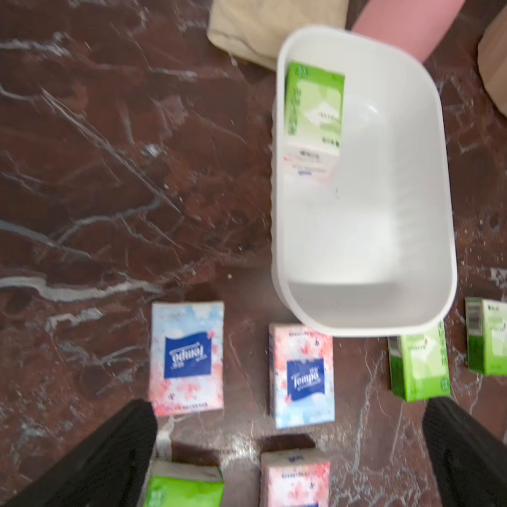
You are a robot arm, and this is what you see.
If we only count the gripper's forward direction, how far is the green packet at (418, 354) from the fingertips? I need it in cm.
13.5
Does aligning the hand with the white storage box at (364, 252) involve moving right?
Yes
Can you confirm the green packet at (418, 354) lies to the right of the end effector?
Yes
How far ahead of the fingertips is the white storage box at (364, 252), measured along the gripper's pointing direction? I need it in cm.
20.2
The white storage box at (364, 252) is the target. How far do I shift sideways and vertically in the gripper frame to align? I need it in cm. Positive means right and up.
(8.0, -4.5)
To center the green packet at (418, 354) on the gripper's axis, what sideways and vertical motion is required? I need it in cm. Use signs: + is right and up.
(12.3, -11.3)
